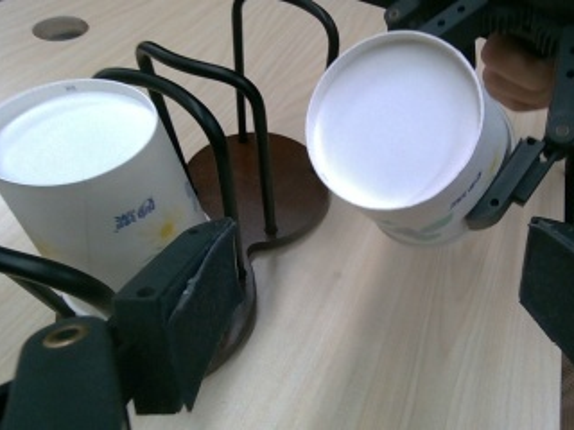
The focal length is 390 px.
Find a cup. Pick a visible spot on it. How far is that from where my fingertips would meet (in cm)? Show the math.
Where the fingertips would meet: at (374, 240), depth ≈ 11.4 cm
Cup: at (78, 156), depth ≈ 12.4 cm
Forward = object depth − fingertip depth = 12.4 − 11.4 = 1.0 cm
Right of the fingertips ≈ -9.4 cm
Down from the fingertips ≈ -2.6 cm
Straight-line distance = √(forward² + right² + down²) = √(1.0² + (-9.4)² + (-2.6)²) = 9.8 cm
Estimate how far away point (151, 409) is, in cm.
6.7
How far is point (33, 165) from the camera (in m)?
0.12
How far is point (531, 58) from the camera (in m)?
0.18
